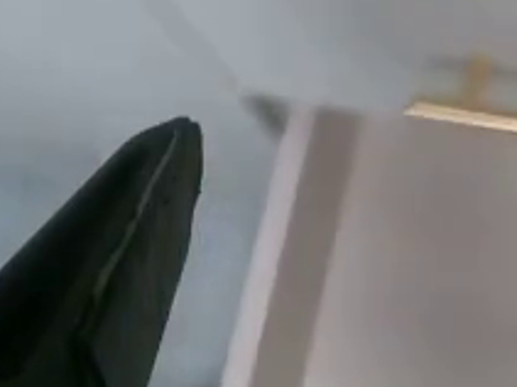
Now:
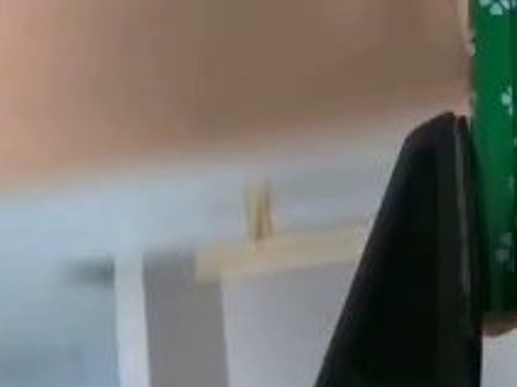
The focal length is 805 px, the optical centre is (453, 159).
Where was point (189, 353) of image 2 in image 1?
[318, 212]
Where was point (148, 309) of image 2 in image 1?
[306, 156]
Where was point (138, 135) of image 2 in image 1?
out of view
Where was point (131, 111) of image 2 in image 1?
out of view
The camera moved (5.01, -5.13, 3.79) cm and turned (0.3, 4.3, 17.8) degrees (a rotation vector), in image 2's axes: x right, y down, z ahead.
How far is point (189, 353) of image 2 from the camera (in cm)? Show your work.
In image 1: (318, 212)
Lens distortion: small
With the camera's turn undone = (318, 212) rotated by (-0.3, -4.3, -17.8) degrees = (280, 266)
Parallax in x = 280 - 189 = 91 px
Pixels from centre = 280 - 453 = -173 px
Depth = (focal length * move right - pixels from centre * move ahead) / parallax = (805 * 5.01 - (-173) * 3.79) / 91 = (4033.05 - (-655.67)) / 91 = 4688.72 / 91 = 51.5 cm
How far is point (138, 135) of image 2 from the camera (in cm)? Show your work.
In image 1: out of view, so can't triangulate
Estimated depth ~ 22.4 cm
